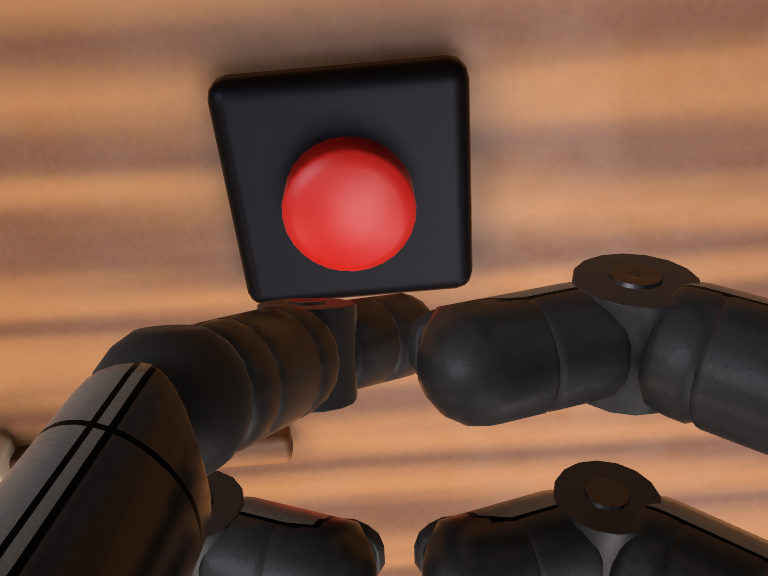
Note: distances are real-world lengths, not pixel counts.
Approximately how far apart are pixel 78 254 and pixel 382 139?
148 mm

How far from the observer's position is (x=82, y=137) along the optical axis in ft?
0.950

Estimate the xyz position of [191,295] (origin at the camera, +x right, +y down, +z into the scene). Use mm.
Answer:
(-89, 3, 330)

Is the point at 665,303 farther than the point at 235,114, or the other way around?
the point at 235,114

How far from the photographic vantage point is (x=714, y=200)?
31.4cm

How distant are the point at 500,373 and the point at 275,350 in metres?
0.030

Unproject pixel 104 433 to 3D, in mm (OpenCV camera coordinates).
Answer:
(-26, 13, 65)

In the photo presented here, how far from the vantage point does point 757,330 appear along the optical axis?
0.080 m

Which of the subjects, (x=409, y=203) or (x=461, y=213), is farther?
(x=461, y=213)

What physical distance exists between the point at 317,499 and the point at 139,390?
350 millimetres

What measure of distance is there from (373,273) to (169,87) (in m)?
0.111

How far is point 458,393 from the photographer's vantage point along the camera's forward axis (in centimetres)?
8.4

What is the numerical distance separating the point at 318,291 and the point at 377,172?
0.069m

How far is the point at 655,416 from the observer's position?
379mm

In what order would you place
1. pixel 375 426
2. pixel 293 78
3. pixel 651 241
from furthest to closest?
pixel 375 426, pixel 651 241, pixel 293 78

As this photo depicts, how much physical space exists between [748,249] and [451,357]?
292 millimetres

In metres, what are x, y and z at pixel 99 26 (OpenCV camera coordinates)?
(-0.107, -0.098, 0.267)

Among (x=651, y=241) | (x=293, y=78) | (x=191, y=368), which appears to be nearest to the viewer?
(x=191, y=368)

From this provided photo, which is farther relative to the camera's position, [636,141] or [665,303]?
[636,141]

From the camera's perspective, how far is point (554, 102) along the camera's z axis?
0.947 ft

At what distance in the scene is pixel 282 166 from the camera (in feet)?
0.911

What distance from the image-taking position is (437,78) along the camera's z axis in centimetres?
26.3

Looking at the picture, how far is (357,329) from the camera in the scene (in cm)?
11.6
